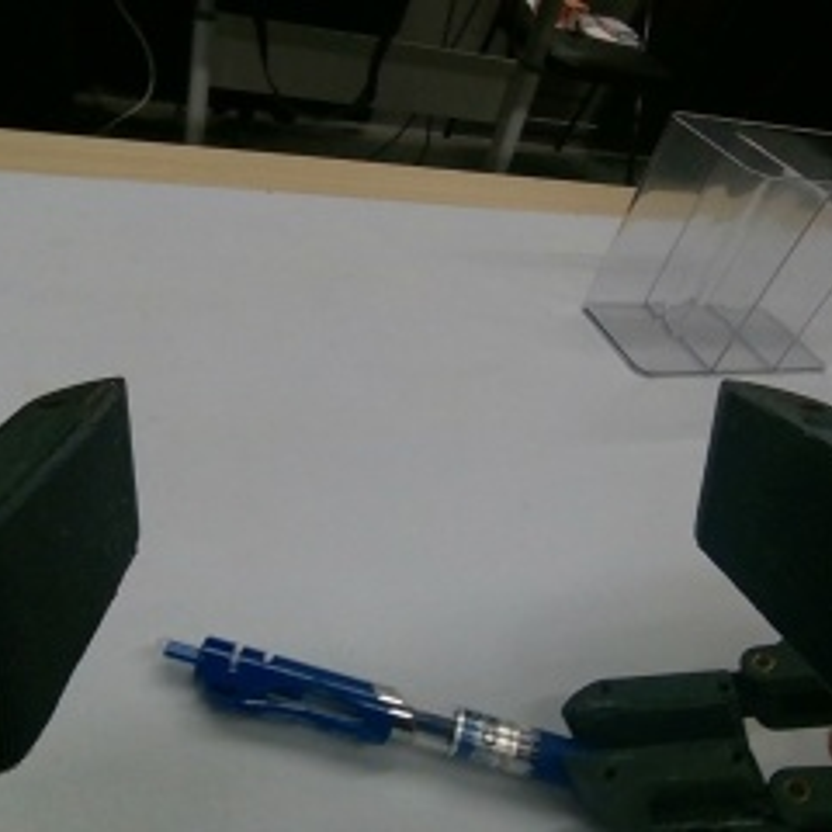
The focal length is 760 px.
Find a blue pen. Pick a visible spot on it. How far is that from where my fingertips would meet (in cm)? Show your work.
Where the fingertips would meet: at (439, 429), depth: about 11.2 cm
Blue pen: at (254, 684), depth: about 18.8 cm
Forward = object depth - fingertip depth = 18.8 - 11.2 = 7.6 cm
Right of the fingertips: about -3.9 cm
Down from the fingertips: about 6.5 cm
Total distance = sqrt(forward^2 + right^2 + down^2) = sqrt(7.6^2 + (-3.9)^2 + 6.5^2) = 10.7 cm
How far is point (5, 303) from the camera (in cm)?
29.0
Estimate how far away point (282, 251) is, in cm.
36.4
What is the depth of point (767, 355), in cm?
37.0
